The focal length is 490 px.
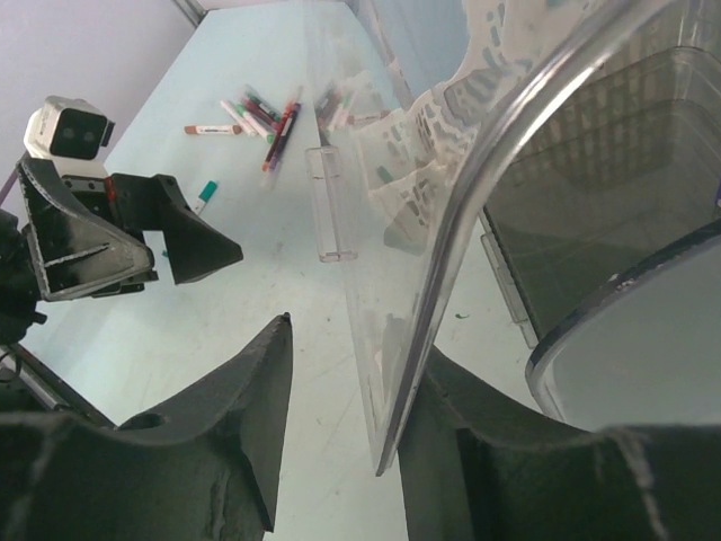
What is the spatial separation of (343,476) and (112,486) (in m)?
0.40

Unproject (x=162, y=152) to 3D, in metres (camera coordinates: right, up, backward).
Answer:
(-0.324, 0.193, -0.783)

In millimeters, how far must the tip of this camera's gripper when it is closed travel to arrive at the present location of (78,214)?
252

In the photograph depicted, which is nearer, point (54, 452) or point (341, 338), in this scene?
point (54, 452)

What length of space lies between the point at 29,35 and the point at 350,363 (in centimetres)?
80.2

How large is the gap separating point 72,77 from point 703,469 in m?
1.05

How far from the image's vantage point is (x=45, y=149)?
36.6cm

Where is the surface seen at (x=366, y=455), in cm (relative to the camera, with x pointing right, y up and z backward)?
(0.5, -15.7, -41.2)

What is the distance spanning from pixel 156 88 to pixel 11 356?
1.735 ft

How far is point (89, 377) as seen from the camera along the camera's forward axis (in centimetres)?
61.3

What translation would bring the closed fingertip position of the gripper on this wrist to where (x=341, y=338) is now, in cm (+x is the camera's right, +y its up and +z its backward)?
(-1.2, -5.0, -32.7)

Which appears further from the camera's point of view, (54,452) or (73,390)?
(73,390)

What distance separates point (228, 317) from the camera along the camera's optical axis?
554mm

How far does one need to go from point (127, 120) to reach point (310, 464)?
32.54 inches

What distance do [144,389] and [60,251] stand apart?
0.28 metres

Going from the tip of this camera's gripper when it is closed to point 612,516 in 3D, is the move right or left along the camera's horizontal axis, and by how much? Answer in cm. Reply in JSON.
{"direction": "right", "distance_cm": 2.4}

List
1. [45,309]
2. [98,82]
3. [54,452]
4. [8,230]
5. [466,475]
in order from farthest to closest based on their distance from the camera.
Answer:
[98,82]
[45,309]
[8,230]
[466,475]
[54,452]

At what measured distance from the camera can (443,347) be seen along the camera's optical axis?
1.402 feet

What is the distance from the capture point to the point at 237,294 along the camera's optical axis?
22.23 inches

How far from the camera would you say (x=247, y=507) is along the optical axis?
0.08 metres

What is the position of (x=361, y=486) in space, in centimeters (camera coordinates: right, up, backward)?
(0.0, -17.9, -40.3)

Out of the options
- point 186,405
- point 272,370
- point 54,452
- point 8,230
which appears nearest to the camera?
point 54,452

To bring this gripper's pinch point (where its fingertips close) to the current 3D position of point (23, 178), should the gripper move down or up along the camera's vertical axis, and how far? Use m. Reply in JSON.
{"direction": "up", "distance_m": 0.079}

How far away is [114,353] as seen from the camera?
0.61 meters

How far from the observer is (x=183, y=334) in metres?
0.57

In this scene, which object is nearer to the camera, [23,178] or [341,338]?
[23,178]

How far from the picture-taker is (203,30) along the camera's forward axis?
92.7cm
